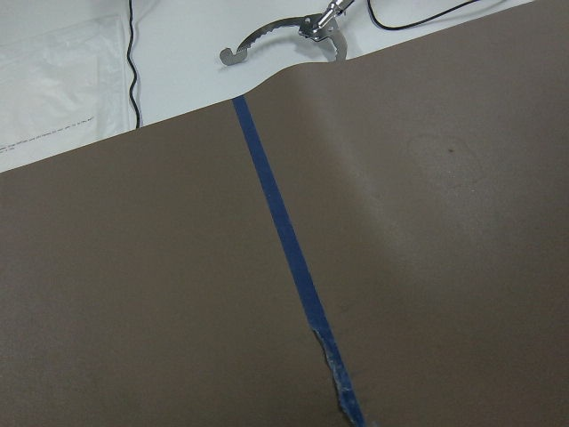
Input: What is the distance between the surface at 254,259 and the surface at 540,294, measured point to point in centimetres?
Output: About 15.8 centimeters.
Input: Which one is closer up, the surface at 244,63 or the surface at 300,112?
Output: The surface at 300,112.
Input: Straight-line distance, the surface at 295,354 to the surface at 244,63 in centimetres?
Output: About 40.8 centimeters.
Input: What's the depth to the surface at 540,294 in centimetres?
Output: About 21.7 centimeters.
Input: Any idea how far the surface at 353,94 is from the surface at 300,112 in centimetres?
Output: About 4.3 centimeters.
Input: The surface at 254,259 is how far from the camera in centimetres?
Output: About 25.3 centimeters.
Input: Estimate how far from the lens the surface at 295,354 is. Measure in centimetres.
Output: About 21.9 centimeters.
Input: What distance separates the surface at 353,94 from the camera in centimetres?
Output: About 31.5 centimeters.
